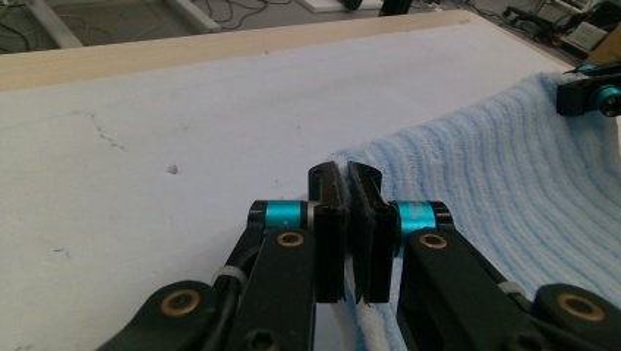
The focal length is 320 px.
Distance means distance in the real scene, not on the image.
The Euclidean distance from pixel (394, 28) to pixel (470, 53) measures 0.10m.
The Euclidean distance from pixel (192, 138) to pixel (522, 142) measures 0.21m.
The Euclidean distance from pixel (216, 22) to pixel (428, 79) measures 1.66m.
